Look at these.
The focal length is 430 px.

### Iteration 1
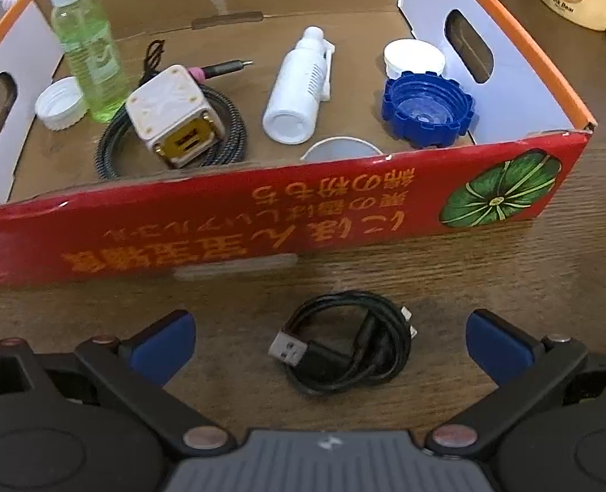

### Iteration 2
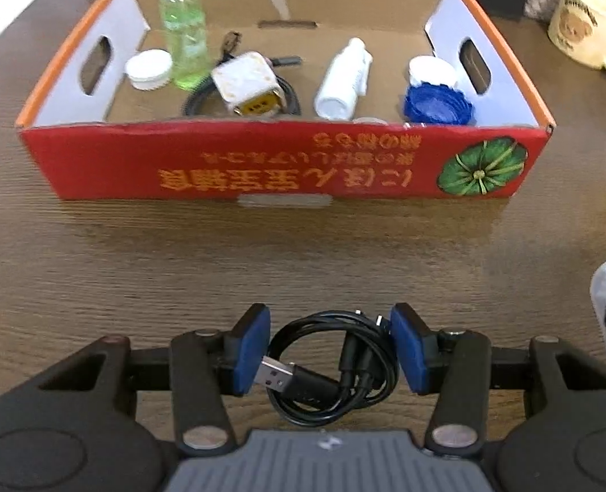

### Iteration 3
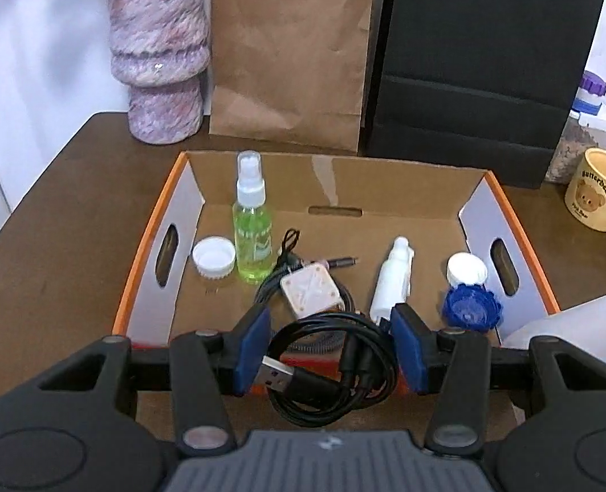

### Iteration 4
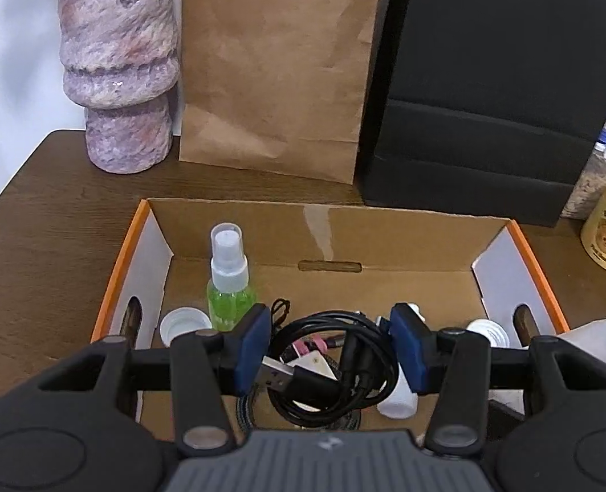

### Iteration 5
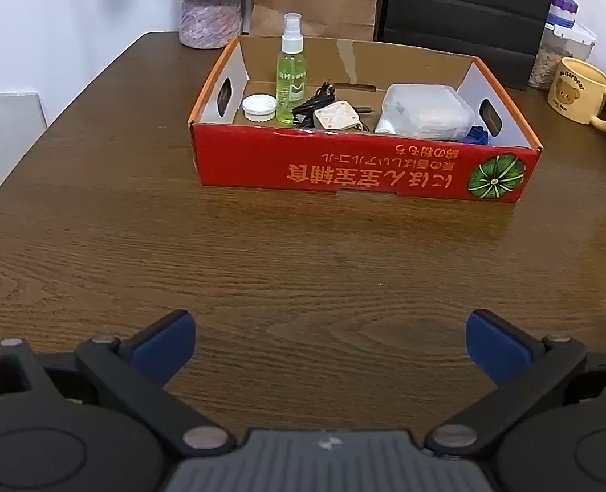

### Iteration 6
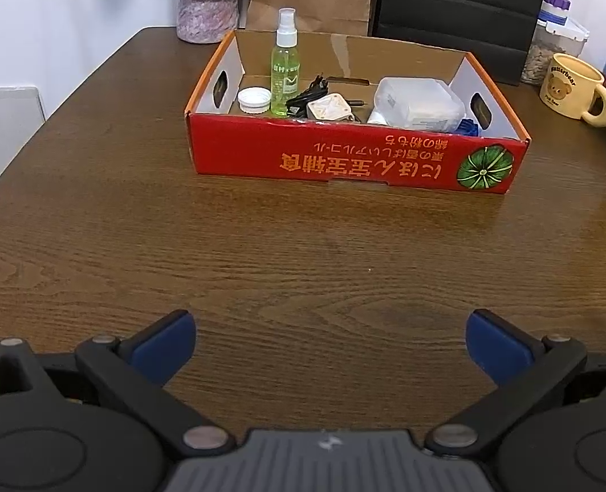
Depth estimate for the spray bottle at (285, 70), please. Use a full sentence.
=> Seen from the camera, the spray bottle at (285, 70) lies at a depth of 17.3 inches.
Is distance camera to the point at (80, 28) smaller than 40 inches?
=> Yes.
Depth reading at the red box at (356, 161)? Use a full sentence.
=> Relative to the camera, the red box at (356, 161) sits at a depth of 15.3 inches.
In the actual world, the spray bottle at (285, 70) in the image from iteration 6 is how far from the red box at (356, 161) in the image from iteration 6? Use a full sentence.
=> The spray bottle at (285, 70) in the image from iteration 6 and the red box at (356, 161) in the image from iteration 6 sit about 5.6 inches from each other.
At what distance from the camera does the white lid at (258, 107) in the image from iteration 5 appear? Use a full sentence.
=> The range from the camera to the white lid at (258, 107) in the image from iteration 5 is 18.6 inches.
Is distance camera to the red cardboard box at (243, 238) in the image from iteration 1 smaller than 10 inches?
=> Yes.
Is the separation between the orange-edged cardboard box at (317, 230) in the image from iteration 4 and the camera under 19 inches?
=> Yes.
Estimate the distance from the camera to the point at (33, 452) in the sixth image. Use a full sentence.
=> The distance between the camera and the point at (33, 452) in the sixth image comes out to 2.0 inches.
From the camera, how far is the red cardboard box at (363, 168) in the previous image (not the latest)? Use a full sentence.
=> The z-distance from the camera to the red cardboard box at (363, 168) in the previous image (not the latest) is 14.8 inches.
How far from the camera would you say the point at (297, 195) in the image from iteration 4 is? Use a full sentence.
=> The point at (297, 195) in the image from iteration 4 sits 18.4 inches from the camera.
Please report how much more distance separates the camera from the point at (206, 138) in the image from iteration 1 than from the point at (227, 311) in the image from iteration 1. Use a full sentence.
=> Behind the point at (227, 311) in the image from iteration 1, at a greater camera distance, sits the point at (206, 138) in the image from iteration 1, by 1.2 inches.
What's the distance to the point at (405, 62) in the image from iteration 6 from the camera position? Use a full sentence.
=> The picture puts the point at (405, 62) in the image from iteration 6 at a depth of 20.9 inches.
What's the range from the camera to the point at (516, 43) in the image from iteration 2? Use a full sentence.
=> The camera sees the point at (516, 43) in the image from iteration 2 at a depth of 16.0 inches.
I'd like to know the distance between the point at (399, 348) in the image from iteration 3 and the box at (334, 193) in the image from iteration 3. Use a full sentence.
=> Measured point to point, the point at (399, 348) in the image from iteration 3 and the box at (334, 193) in the image from iteration 3 are 13.3 inches apart.
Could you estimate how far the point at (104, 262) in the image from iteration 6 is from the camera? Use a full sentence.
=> As far as I can tell, the point at (104, 262) in the image from iteration 6 is 13.0 inches from the camera.
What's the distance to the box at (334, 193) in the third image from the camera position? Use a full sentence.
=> The box at (334, 193) in the third image sits 17.9 inches from the camera.
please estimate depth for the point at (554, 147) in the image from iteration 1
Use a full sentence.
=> As far as I can tell, the point at (554, 147) in the image from iteration 1 is 5.9 inches from the camera.
